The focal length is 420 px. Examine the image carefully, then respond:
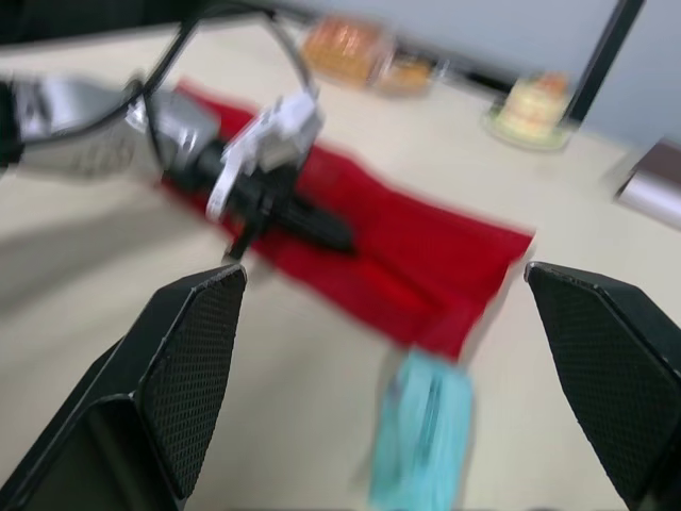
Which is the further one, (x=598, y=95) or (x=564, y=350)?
(x=598, y=95)

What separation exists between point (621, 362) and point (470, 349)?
0.709 feet

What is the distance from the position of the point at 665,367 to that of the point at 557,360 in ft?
0.098

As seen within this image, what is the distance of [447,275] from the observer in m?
0.324

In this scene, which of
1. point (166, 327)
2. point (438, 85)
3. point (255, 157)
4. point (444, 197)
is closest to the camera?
point (166, 327)

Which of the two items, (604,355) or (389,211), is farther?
(389,211)

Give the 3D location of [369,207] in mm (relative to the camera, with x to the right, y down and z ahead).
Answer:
(23, -44, 379)

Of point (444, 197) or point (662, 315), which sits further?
point (444, 197)

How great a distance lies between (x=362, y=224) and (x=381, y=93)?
0.338 meters

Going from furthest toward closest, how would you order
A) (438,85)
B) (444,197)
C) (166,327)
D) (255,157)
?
1. (438,85)
2. (444,197)
3. (255,157)
4. (166,327)

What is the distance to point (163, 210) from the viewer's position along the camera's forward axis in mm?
347

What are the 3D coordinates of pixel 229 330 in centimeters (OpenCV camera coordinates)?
(-2.5, 1.6, 9.0)

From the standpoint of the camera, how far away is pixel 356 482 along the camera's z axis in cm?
20.8

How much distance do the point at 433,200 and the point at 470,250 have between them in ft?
0.252

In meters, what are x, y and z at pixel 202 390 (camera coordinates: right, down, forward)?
(-0.025, 0.024, 0.073)

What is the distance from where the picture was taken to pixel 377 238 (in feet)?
1.131

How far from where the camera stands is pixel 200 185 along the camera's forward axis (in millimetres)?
313

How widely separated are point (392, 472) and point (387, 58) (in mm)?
576

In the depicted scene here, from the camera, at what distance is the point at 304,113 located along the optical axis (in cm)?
27.8

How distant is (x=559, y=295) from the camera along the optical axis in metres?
0.088

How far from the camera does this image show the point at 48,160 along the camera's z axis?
0.874 ft

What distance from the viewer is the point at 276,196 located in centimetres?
30.6

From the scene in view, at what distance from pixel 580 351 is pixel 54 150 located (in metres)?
0.309
